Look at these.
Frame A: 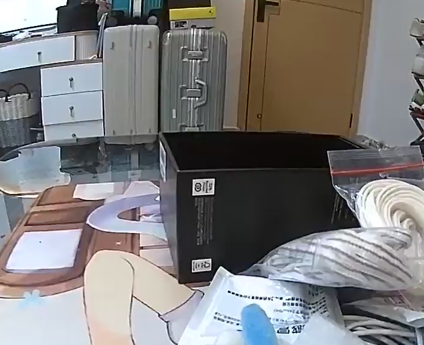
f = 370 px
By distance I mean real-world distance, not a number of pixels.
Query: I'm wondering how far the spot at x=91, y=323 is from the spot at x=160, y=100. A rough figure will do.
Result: 1894 mm
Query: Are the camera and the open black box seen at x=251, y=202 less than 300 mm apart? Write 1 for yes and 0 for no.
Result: 1
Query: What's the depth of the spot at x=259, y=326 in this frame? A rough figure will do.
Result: 145 mm
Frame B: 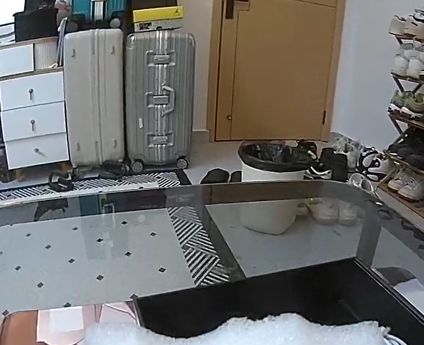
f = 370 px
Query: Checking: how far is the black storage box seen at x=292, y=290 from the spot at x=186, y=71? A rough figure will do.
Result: 1701 mm
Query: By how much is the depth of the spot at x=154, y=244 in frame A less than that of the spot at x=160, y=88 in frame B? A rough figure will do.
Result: 1547 mm
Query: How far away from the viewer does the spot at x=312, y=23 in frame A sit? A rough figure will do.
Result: 2439 mm
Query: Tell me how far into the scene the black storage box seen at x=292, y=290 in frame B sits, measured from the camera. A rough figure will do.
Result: 254 mm
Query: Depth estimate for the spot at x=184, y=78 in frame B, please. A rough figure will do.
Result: 1847 mm
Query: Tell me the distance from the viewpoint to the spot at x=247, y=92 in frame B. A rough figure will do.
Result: 2498 mm
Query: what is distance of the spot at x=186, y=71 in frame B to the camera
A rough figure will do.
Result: 1833 mm
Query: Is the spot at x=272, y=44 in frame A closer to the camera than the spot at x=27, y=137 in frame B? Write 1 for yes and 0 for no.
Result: 0
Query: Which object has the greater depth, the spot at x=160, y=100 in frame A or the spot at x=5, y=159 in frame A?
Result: The spot at x=160, y=100 in frame A
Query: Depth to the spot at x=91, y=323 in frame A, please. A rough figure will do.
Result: 187 mm
